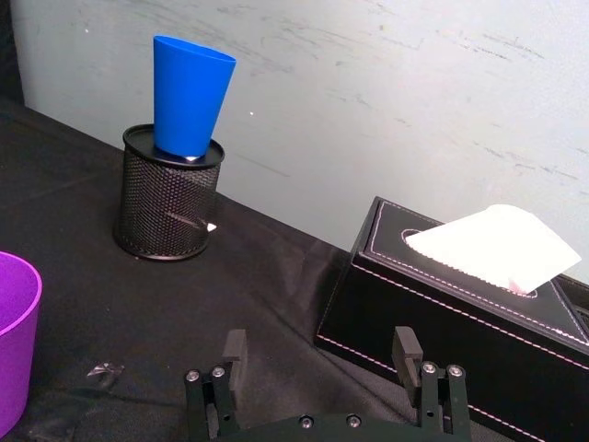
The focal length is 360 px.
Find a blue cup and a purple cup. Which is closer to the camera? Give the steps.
Blue cup: at (193, 73), depth: about 25.8 cm
Purple cup: at (19, 276), depth: about 17.3 cm
Compare the depths: 17.3 < 25.8
Closer to the camera: purple cup
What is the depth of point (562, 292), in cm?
29.3
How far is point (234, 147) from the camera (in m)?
0.733
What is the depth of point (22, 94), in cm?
82.4
